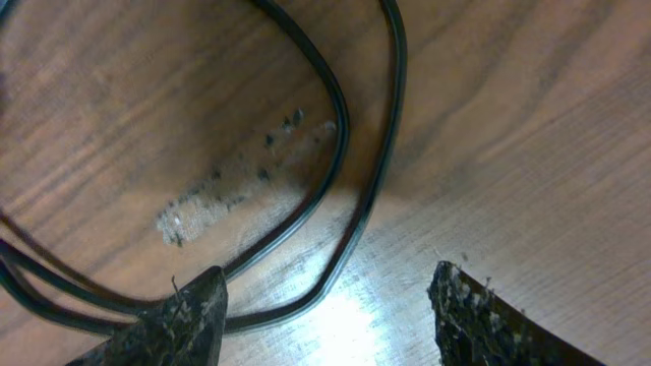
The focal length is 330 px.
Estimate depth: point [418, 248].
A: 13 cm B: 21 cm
A: 13 cm
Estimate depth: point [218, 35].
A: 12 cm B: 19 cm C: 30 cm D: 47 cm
A: 12 cm
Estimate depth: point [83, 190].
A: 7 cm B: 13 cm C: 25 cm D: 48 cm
B: 13 cm
